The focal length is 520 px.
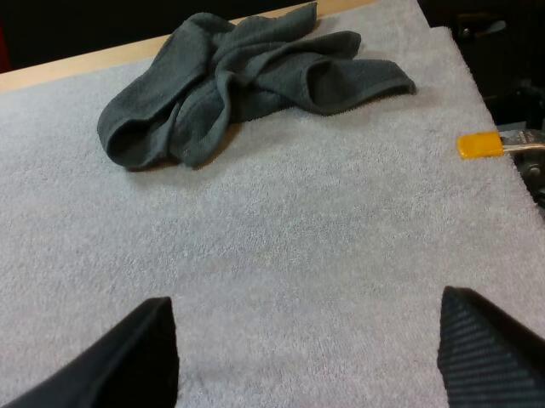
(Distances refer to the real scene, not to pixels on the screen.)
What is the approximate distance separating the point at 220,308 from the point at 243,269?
0.131 feet

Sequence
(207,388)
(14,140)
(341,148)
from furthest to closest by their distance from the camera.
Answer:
1. (14,140)
2. (341,148)
3. (207,388)

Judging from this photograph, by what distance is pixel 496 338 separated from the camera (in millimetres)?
92

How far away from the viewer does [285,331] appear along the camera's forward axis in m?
0.38

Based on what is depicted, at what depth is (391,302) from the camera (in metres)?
0.38

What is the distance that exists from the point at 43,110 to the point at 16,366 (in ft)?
1.23

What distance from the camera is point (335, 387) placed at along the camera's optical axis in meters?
0.34

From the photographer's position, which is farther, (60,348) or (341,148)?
(341,148)

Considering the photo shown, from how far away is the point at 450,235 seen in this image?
1.338 feet

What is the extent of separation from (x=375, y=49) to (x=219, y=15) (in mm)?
257

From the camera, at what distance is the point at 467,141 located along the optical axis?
1.554 feet

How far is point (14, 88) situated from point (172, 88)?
0.923ft

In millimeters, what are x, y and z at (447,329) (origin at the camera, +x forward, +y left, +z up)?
(114, -37, -26)

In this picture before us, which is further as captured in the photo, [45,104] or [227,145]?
[45,104]

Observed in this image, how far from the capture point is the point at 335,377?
0.35 m

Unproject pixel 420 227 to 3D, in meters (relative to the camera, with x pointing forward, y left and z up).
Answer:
(0.419, -0.114, -0.012)

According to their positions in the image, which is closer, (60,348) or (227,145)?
(60,348)

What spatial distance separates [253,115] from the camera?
21.99 inches

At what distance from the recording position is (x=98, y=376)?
7.7 cm

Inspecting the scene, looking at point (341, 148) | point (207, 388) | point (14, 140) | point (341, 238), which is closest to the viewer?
point (207, 388)

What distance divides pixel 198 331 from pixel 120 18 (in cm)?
65.2

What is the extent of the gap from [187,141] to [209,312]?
0.20m

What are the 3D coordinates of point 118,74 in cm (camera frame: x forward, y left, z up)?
(68.7, 21.0, 18.2)
